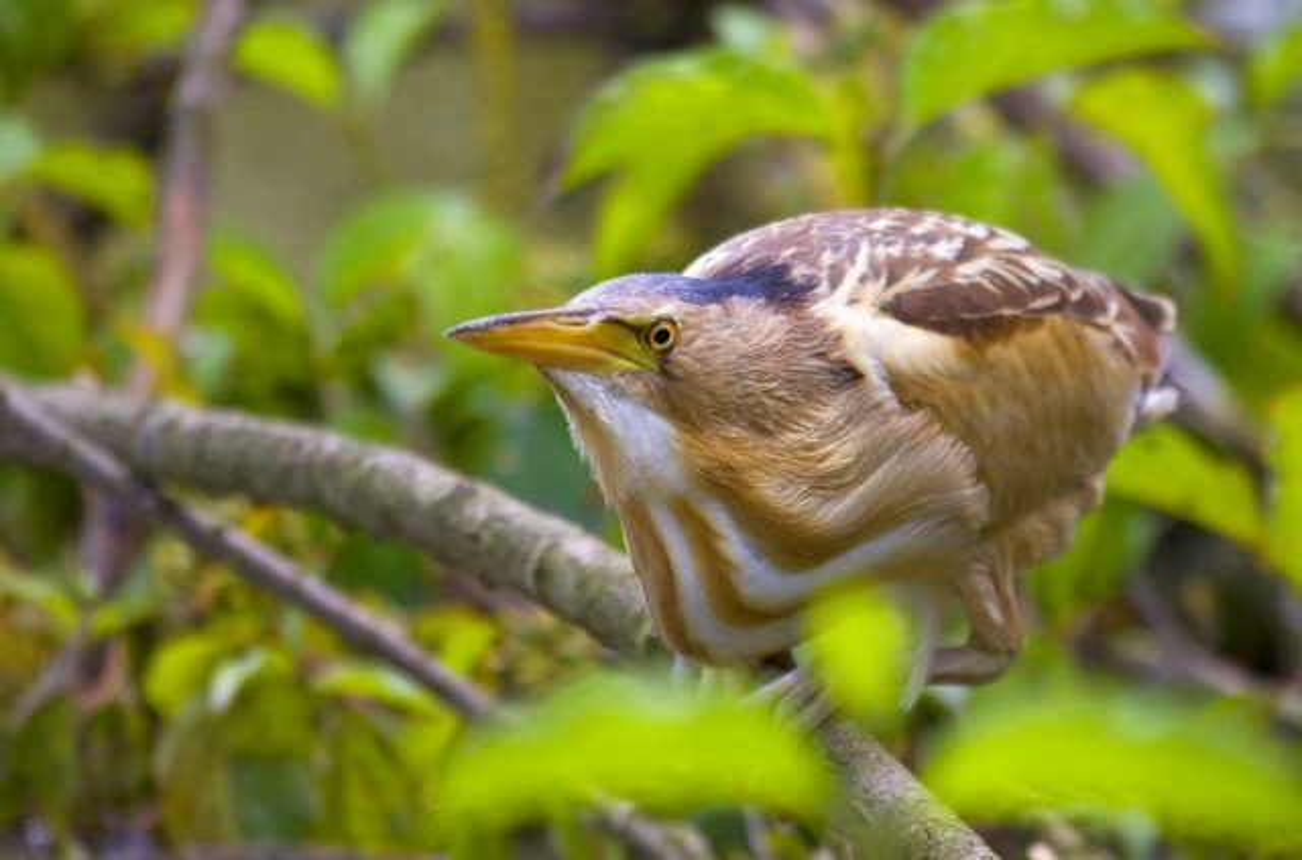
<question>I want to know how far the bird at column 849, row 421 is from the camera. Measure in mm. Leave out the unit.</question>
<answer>712</answer>
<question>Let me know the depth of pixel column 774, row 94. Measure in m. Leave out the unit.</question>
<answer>0.939</answer>
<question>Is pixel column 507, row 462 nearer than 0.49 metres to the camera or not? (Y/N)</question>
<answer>N</answer>
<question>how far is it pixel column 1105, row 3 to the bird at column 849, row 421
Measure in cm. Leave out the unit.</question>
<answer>26.5</answer>
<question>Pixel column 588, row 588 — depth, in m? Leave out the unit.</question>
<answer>0.764</answer>
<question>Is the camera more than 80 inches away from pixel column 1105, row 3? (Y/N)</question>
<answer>N</answer>
